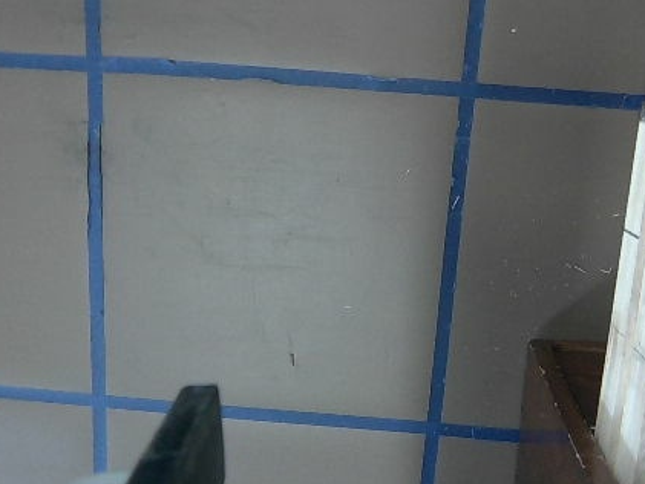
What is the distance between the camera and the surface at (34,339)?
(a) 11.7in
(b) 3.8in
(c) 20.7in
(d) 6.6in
(c)
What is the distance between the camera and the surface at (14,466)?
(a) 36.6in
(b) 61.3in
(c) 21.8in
(c)
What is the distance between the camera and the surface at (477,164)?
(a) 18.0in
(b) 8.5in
(a)
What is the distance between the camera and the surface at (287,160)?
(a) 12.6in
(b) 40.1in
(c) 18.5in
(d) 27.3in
(c)
